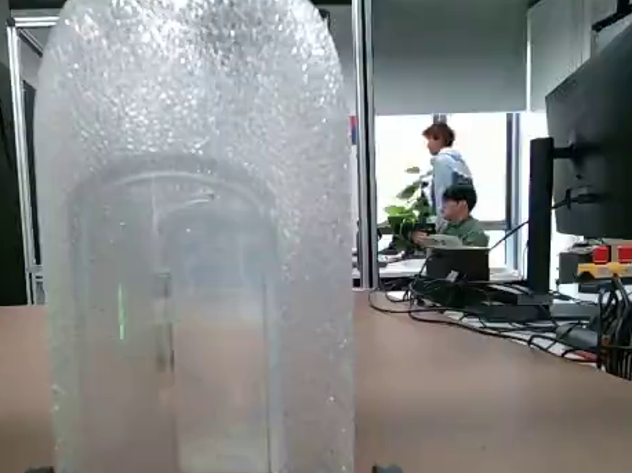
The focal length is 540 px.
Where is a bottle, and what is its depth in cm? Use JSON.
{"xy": [193, 112], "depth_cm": 12.6}
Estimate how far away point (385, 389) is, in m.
0.553
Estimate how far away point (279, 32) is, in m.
0.131
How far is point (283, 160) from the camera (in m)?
0.131
